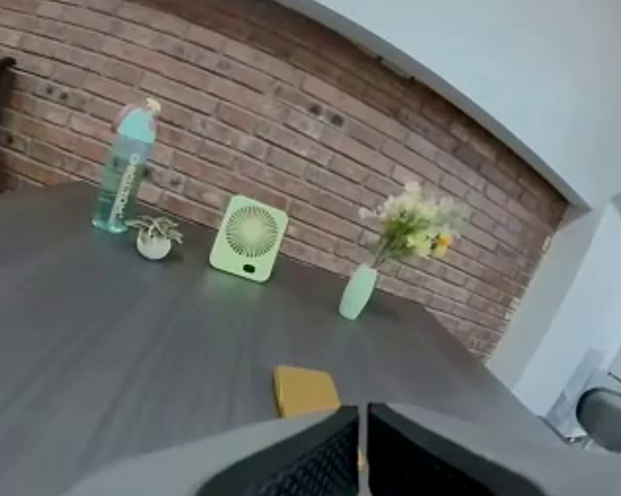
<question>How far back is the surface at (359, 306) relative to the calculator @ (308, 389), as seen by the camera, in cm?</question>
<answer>30.7 cm</answer>
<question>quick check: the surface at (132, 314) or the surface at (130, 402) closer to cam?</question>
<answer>the surface at (130, 402)</answer>
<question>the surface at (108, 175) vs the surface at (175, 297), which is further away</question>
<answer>the surface at (108, 175)</answer>
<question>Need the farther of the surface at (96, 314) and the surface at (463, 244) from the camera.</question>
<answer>the surface at (463, 244)</answer>
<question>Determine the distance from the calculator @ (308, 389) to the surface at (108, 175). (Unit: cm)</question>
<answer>55.9 cm</answer>
